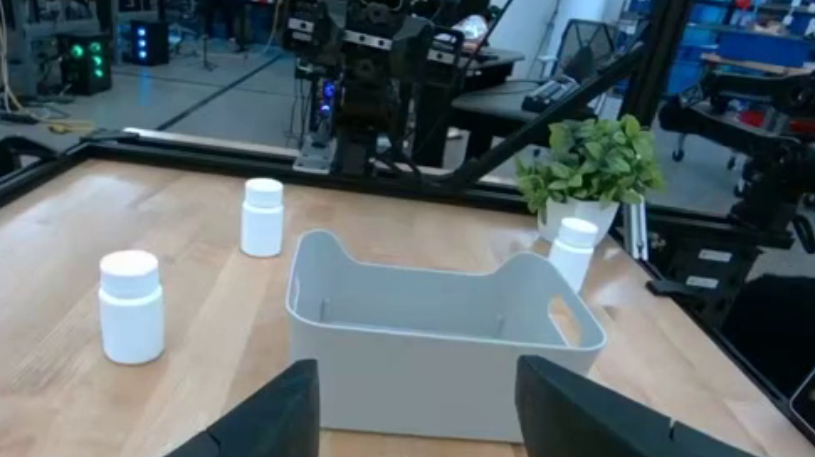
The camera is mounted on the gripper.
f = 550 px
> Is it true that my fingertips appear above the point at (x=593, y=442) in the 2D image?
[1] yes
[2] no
1
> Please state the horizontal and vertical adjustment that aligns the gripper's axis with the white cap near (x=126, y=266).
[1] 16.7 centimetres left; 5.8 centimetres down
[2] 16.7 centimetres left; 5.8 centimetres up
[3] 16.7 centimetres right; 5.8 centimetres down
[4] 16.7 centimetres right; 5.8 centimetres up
1
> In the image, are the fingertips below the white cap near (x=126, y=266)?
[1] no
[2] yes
2
